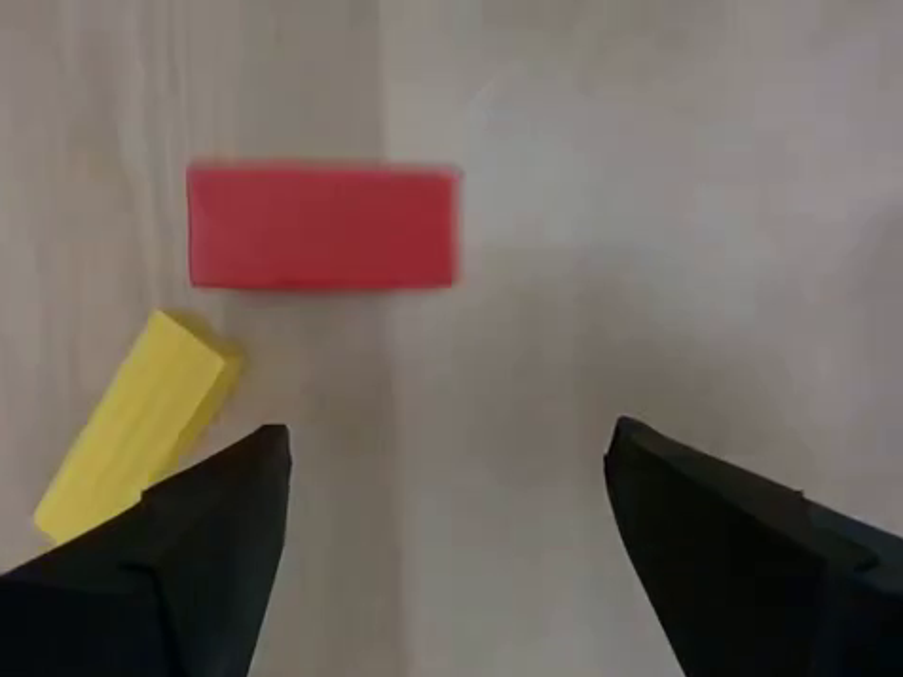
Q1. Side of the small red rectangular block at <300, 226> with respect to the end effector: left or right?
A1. From what I can see, left.

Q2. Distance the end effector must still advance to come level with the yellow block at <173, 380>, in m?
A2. Looks like 0.05 m.

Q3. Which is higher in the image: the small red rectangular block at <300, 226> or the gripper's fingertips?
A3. The small red rectangular block at <300, 226> is higher in the image.

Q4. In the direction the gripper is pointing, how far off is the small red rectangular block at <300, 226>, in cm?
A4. I'd say 5 cm.

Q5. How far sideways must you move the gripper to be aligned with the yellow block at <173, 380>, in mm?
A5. Best guess: 68 mm to the left.

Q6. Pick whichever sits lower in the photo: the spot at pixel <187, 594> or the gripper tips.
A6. In the photo, the spot at pixel <187, 594> appears lower than the gripper tips.

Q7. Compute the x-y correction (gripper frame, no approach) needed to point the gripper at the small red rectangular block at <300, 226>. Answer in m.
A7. Shift 0.03 m to the left and 0.03 m up.

